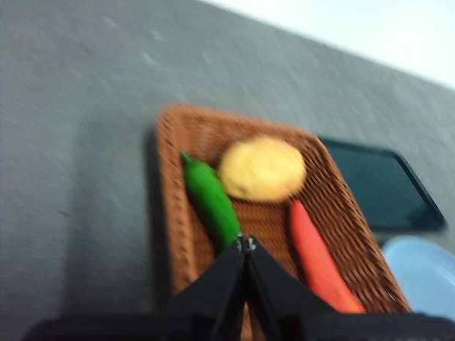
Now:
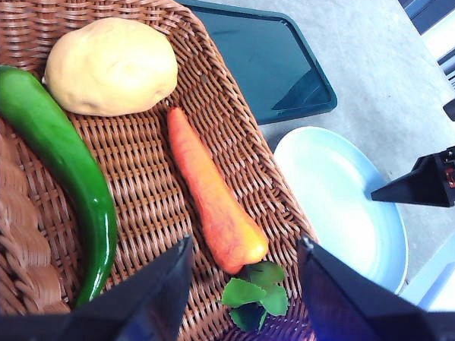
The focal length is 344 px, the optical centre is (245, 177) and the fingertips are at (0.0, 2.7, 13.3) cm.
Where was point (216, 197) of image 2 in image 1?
[326, 274]
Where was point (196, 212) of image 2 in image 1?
[306, 283]
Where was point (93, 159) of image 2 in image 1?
[239, 225]
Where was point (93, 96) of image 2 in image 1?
[246, 183]
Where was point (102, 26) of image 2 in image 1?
[261, 140]
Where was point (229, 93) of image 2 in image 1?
[343, 195]
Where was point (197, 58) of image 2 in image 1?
[320, 171]
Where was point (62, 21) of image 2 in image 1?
[233, 136]
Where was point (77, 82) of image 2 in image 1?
[239, 173]
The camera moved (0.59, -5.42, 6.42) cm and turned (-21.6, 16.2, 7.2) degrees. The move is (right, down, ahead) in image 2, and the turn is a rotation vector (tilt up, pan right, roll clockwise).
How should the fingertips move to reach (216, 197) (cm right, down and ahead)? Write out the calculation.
In image 1: (326, 274)
Lens distortion: small
Without the rotation = (326, 274) rotated by (21.6, -16.2, -7.2) degrees = (228, 136)
Parallax in y = 136 - 197 = -61 px
Pixels from centre = 136 - 177 = -41 px
Depth = (focal length * move down - pixels from centre * move ahead) / parallax = (344 * (-5.42) - (-41) * 6.42) / (-61) = (-1864.48 - (-263.22)) / (-61) = -1601.26 / (-61) = 26.3 cm
Right of the camera = (x - centre x) * depth / focal length = (216 - 245) * 26.3 / 344 = -2.2 cm
Down from the camera = (y - centre y) * depth / focal length = (197 - 177) * 26.3 / 344 = 1.5 cm
Offset = (right, down, depth) - fingertips = (-2.2, 1.5, 26.3) - (0.0, 2.7, 13.3) = (-2.2, -1.2, 13.0) cm
Would closing now pinch that exact spot? no
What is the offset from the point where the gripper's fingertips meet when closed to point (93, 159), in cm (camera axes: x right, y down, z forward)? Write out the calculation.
In image 1: (239, 225)
Lens distortion: small
Without the rotation = (239, 225) rotated by (21.6, -16.2, -7.2) degrees = (134, 99)
Parallax in y = 99 - 159 = -60 px
Pixels from centre = 99 - 177 = -78 px
Depth = (focal length * move down - pixels from centre * move ahead) / parallax = (344 * (-5.42) - (-78) * 6.42) / (-60) = (-1864.48 - (-500.76)) / (-60) = -1363.72 / (-60) = 22.7 cm
Right of the camera = (x - centre x) * depth / focal length = (93 - 245) * 22.7 / 344 = -10.0 cm
Down from the camera = (y - centre y) * depth / focal length = (159 - 177) * 22.7 / 344 = -1.2 cm
Offset = (right, down, depth) - fingertips = (-10.0, -1.2, 22.7) - (0.0, 2.7, 13.3) = (-10.0, -3.9, 9.4) cm
Would closing now pinch that exact spot? no
